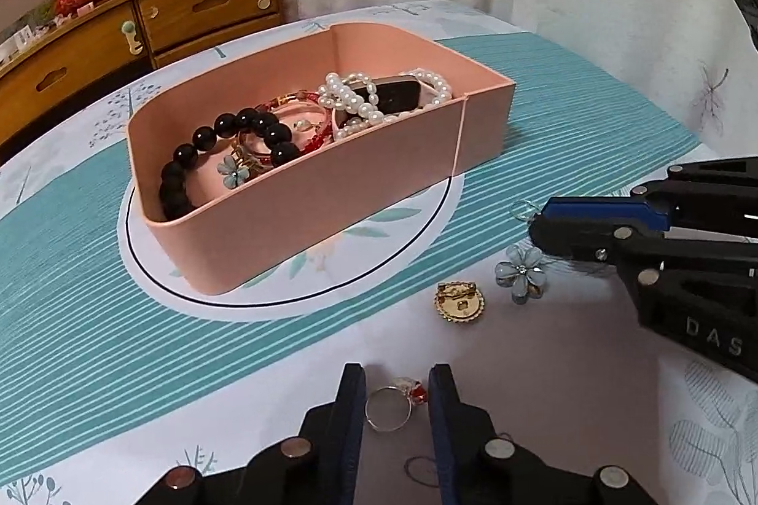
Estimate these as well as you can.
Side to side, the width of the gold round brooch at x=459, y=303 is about 0.8 inches.
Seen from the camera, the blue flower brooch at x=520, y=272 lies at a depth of 5.6 inches.
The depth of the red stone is 4.9 inches.
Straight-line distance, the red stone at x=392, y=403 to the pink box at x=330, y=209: 3.2 inches.
